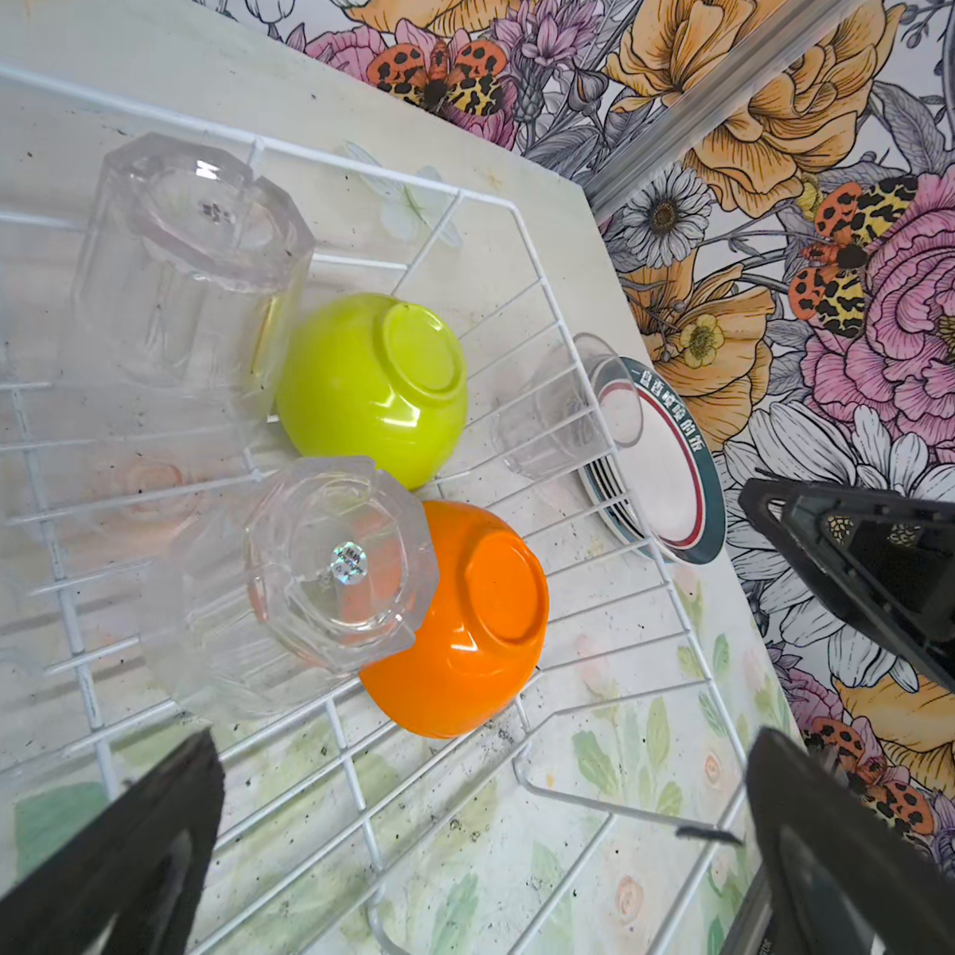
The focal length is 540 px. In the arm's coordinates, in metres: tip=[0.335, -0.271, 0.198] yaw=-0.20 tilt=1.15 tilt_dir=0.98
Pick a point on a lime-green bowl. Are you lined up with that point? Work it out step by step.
Lime-green bowl: pixel (372, 383)
Going straight down, the gripper lands at: (180, 791)
Error right in the image ≈ 0.022 m
Error up in the image ≈ 0.157 m
Image right, in the arm's axes = (cos(yaw), sin(yaw)) = (cos(-0.20), sin(-0.20)) = (0.980, -0.199)
Image up, in the arm's axes = (-sin(yaw), cos(yaw)) = (0.199, 0.980)
Move = error right × image right + error up × image up = 0.022 × (0.980, -0.199) + 0.157 × (0.199, 0.980) = (0.053, 0.149) m
Target = tip + move = (0.335, -0.271) + (0.053, 0.149) = (0.388, -0.122) m
Distance to move = √(0.053² + 0.149²) = 0.158 m
Lined up (within 0.02 m)? 0.158 ≥ 0.02, so no
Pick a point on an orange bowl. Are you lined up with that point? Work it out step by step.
Orange bowl: pixel (446, 684)
Going straight down, the gripper lands at: (180, 791)
Error right in the image ≈ 0.084 m
Error up in the image ≈ 0.038 m
Image right, in the arm's axes = (cos(yaw), sin(yaw)) = (cos(-0.20), sin(-0.20)) = (0.980, -0.199)
Image up, in the arm's axes = (-sin(yaw), cos(yaw)) = (0.199, 0.980)
Move = error right × image right + error up × image up = 0.084 × (0.980, -0.199) + 0.038 × (0.199, 0.980) = (0.090, 0.021) m
Target = tip + move = (0.335, -0.271) + (0.090, 0.021) = (0.425, -0.250) m
Distance to move = √(0.090² + 0.021²) = 0.092 m
Lined up (within 0.02 m)? 0.092 ≥ 0.02, so no
